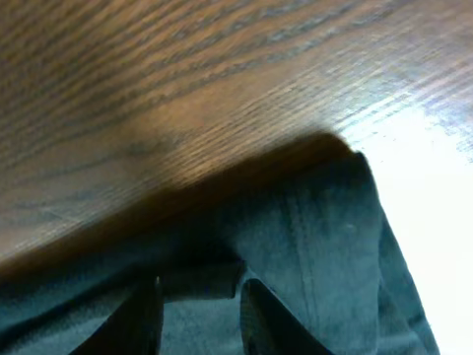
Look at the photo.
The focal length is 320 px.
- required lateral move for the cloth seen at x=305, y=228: Right.
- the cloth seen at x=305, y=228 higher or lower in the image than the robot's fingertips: Higher.
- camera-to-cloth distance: 10.0 cm.
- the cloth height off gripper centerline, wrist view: 1.5 cm up.
